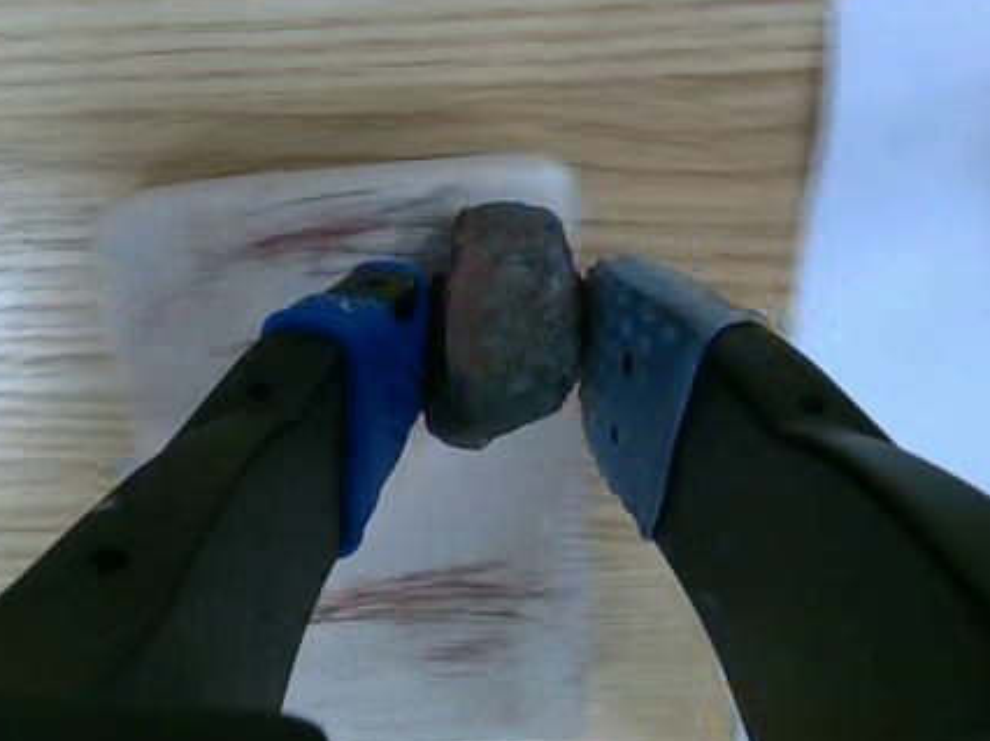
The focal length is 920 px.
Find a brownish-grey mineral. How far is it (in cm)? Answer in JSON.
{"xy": [505, 340], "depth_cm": 12.1}
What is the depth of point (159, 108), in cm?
12.1
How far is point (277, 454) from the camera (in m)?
0.09
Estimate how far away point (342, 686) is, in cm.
14.7
